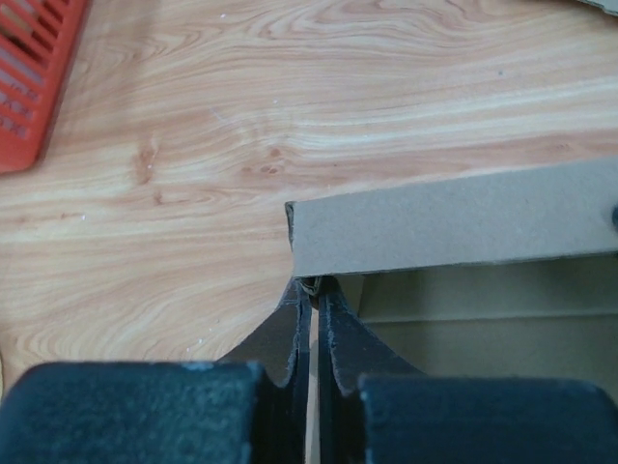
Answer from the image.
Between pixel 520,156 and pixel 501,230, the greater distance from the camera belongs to pixel 520,156.
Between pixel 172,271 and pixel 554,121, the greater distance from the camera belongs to pixel 172,271.
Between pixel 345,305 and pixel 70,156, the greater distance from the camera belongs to pixel 70,156.
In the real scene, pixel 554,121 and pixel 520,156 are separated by 0.022 meters, point to point.
